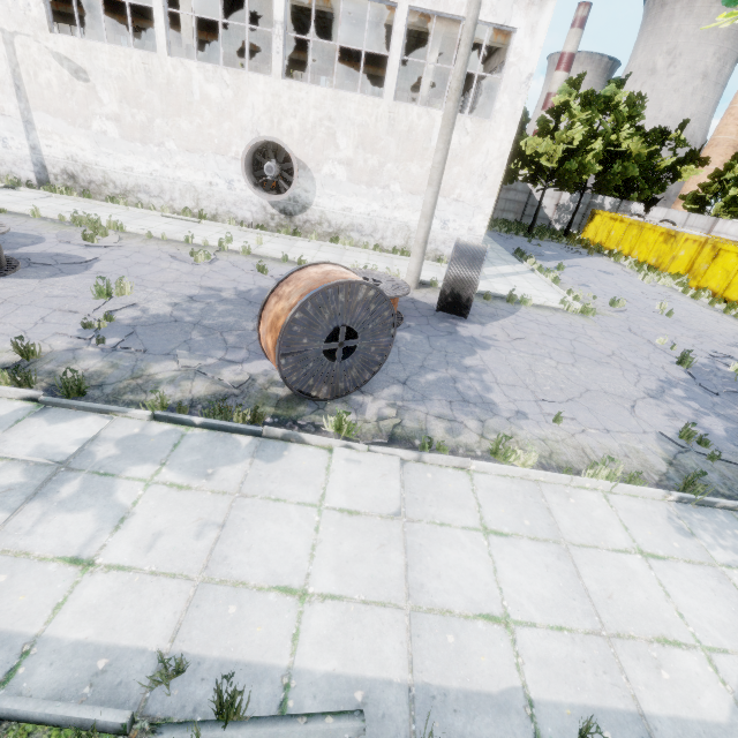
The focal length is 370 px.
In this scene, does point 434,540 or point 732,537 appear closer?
point 434,540

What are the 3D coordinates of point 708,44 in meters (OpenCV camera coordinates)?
(70.75, -67.63, 76.88)

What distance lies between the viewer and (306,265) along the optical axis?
5648 mm

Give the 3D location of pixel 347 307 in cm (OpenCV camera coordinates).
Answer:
(-31, -91, 544)

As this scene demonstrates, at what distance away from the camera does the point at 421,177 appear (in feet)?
48.3

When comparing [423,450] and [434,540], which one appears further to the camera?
[423,450]

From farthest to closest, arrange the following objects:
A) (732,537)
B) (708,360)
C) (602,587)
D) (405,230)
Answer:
(405,230) > (708,360) > (732,537) > (602,587)

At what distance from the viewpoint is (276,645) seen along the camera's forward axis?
3.12 meters

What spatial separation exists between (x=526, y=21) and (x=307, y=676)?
1782 centimetres

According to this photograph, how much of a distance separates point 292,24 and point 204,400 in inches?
1181

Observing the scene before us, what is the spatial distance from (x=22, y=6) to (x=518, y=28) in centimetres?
1693

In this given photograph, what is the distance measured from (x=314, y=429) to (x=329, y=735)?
11.2 feet

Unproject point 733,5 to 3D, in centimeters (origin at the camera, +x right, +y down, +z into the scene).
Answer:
(119, -119, 121)

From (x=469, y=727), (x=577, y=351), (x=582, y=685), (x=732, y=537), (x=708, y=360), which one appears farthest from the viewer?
(x=708, y=360)

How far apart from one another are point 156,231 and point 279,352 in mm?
11290

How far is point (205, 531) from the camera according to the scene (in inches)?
153

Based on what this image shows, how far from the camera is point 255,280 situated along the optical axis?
1057 centimetres

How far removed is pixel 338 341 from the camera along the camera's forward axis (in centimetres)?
571

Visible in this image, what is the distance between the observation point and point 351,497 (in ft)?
14.9

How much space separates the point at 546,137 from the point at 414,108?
19.7m

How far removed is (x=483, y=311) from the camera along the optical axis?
11.6 metres

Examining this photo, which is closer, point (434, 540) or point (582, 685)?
point (582, 685)

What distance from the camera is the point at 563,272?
19.0m
